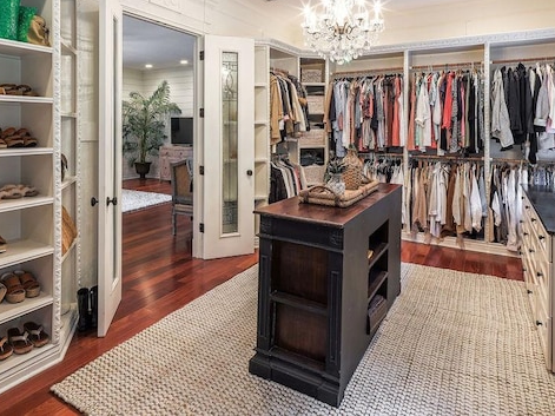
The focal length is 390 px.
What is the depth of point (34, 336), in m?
2.205
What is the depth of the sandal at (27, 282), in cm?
222.7
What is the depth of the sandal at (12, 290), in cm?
216.2
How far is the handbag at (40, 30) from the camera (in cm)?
210.5
